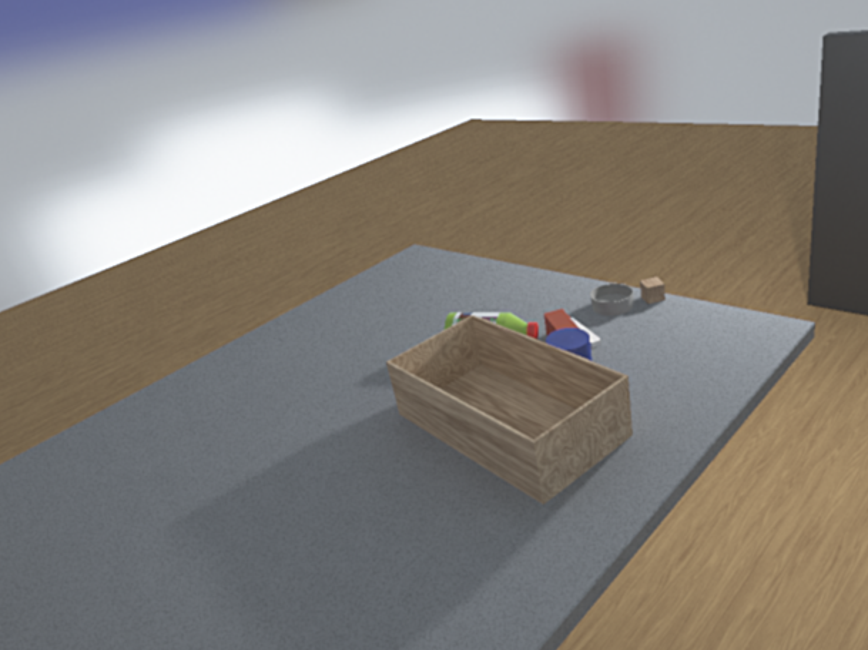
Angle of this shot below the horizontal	27 deg
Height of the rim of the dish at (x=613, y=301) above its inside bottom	0.8 inches
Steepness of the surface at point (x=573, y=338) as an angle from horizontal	0 deg
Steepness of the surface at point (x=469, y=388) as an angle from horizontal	0 deg
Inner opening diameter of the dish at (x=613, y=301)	2.9 inches
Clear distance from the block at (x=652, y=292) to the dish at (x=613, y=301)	0.7 inches
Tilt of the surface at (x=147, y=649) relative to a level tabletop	0 deg
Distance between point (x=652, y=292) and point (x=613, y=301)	2.7 inches
